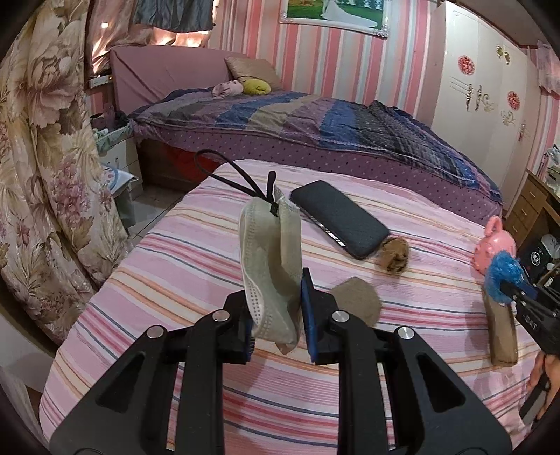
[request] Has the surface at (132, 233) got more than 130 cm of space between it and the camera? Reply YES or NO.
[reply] NO
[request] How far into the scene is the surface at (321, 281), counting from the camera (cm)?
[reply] 23.3 cm
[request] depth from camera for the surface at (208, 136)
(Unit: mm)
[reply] 894 mm
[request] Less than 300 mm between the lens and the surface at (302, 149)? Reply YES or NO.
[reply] NO
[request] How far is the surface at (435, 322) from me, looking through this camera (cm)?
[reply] 18.7 cm
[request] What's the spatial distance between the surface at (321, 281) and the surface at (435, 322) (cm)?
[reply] 15.5 cm
